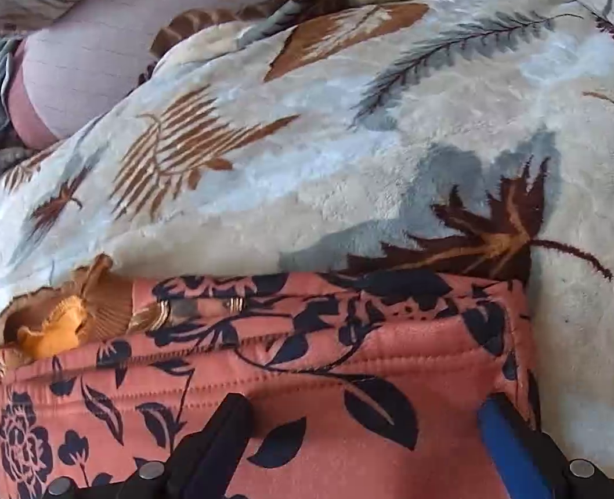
The camera's distance to point (x=309, y=321) comes out to 12.6 cm.
The depth of point (x=127, y=67) is 38.4 cm.
Measured from the camera, point (x=557, y=381) is 10.0 cm away.
In this photo, of point (x=181, y=116) and point (x=94, y=444), the one closer to the camera is point (x=94, y=444).
Between point (x=273, y=198) and point (x=267, y=27), the one lying at greater depth is point (x=267, y=27).
The actual distance between point (x=94, y=444) and point (x=181, y=116) is close to 25.4 cm.
From point (x=273, y=198) to point (x=127, y=67) it is 36.6 cm.
distance from point (x=267, y=27) to point (x=557, y=381) is roughly 37.6 cm
